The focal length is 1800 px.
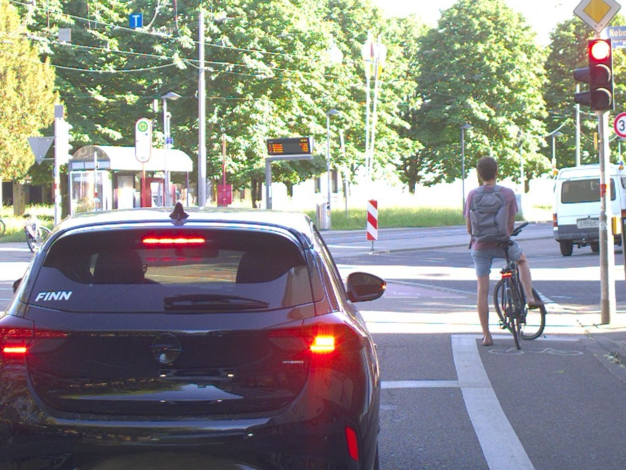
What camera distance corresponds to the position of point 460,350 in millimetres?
17511

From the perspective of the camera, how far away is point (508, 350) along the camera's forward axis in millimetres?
17472

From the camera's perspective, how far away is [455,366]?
52.4ft

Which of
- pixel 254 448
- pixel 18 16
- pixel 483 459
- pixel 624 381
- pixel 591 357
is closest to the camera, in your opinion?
pixel 254 448

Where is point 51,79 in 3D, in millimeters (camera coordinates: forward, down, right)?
(63539, -5451, -9226)

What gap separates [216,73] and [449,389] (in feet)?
200

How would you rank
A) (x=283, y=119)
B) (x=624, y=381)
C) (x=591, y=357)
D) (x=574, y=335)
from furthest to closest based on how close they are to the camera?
(x=283, y=119)
(x=574, y=335)
(x=591, y=357)
(x=624, y=381)

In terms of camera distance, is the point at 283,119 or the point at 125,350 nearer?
the point at 125,350

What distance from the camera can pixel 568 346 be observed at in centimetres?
1807

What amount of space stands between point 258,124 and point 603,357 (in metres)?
60.4

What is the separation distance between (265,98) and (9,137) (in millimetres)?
16084

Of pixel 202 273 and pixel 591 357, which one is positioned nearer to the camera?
pixel 202 273

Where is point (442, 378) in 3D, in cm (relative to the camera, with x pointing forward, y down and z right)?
(1487, 117, 107)

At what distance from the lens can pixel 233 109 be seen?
76.1 meters

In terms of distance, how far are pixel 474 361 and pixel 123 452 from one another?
9671 millimetres

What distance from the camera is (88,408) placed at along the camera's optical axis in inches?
276

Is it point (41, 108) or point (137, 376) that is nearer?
point (137, 376)

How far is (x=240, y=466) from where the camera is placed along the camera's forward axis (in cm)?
693

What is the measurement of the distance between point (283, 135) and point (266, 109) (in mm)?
1821

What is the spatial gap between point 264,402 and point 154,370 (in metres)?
0.45

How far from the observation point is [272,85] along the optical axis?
7782 cm

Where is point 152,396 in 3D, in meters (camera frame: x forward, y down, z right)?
(6.93, 0.61, -0.62)

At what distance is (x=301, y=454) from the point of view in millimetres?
6901
